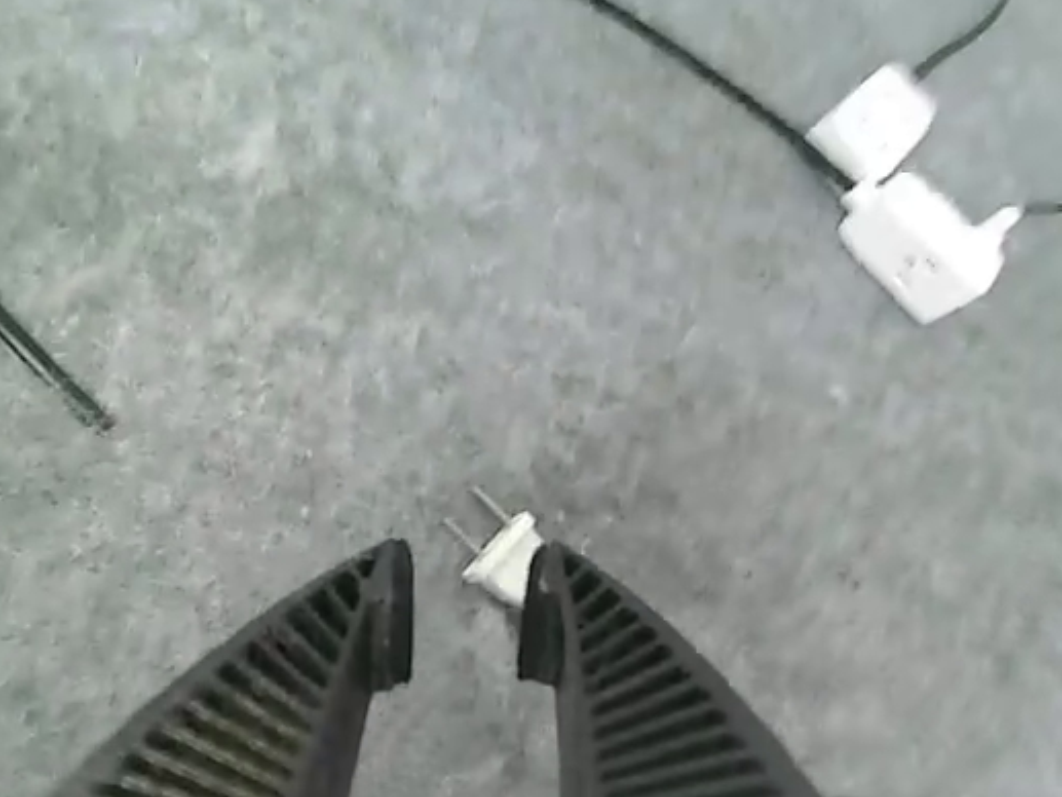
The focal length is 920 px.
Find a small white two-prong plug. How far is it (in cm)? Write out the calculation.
Location: (502, 553)
Edge pixels: (472, 584), (506, 513)
Span in the image = √((506 - 472)² + (584 - 513)²) = 79 px
True span ≈ 2.4 cm
Distance = focal length · true span / span in the image = 920 · 2.4 / 79 = 27.9 cm
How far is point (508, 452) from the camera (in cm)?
27.4
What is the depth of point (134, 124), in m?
0.258
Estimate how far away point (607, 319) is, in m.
0.296
